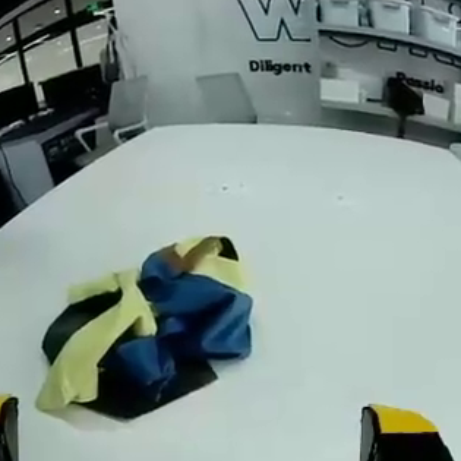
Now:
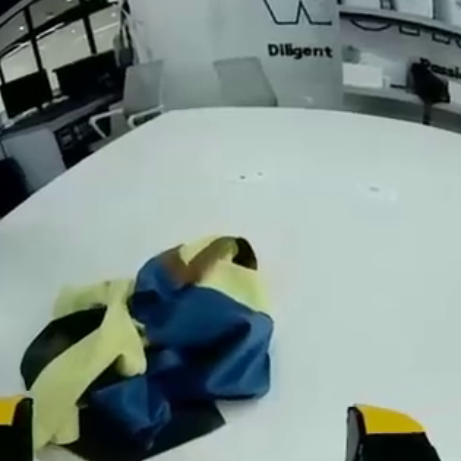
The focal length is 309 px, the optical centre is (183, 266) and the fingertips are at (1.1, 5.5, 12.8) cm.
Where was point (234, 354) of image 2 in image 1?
[222, 322]
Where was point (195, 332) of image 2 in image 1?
[191, 305]
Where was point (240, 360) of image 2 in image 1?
[227, 327]
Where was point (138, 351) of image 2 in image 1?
[150, 317]
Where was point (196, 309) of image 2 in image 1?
[192, 289]
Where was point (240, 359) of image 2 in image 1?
[227, 326]
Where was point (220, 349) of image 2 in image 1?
[211, 317]
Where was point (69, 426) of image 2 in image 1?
[90, 386]
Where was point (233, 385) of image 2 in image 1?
[222, 344]
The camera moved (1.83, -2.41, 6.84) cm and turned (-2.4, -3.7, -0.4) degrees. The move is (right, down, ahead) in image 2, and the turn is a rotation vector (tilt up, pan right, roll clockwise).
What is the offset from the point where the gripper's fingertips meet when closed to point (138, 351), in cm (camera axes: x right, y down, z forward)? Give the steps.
In image 1: (150, 317)
Lens distortion: small
Without the rotation = (150, 317) rotated by (2.4, 3.7, 0.4) degrees = (170, 303)
Disparity in y = 303 - 351 = -48 px
Pixels from centre = 303 - 266 = 37 px
Depth = (focal length * move down - pixels from centre * move ahead) / disparity = (309 * (-2.41) - 37 * 6.84) / (-48) = (-744.69 - 253.08) / (-48) = -997.77 / (-48) = 20.8 cm
Right of the camera ~ -3.1 cm
Down from the camera ~ 6.0 cm
Offset = (right, down, depth) - fingertips = (-3.1, 6.0, 20.8) - (1.1, 5.5, 12.8) = (-4.2, 0.5, 8.0) cm
Between the fingers? no
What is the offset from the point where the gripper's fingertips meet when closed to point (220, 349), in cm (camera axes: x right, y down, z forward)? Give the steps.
In image 1: (211, 317)
Lens distortion: small
Without the rotation = (211, 317) rotated by (2.4, 3.7, 0.4) degrees = (231, 304)
Disparity in y = 304 - 349 = -45 px
Pixels from centre = 304 - 266 = 38 px
Depth = (focal length * move down - pixels from centre * move ahead) / disparity = (309 * (-2.41) - 38 * 6.84) / (-45) = (-744.69 - 259.92) / (-45) = -1004.61 / (-45) = 22.3 cm
Right of the camera = (x - centre x) * depth / focal length = (220 - 183) * 22.3 / 309 = 2.7 cm
Down from the camera = (y - centre y) * depth / focal length = (349 - 266) * 22.3 / 309 = 6.0 cm
Offset = (right, down, depth) - fingertips = (2.7, 6.0, 22.3) - (1.1, 5.5, 12.8) = (1.6, 0.5, 9.5) cm
Between the fingers? no
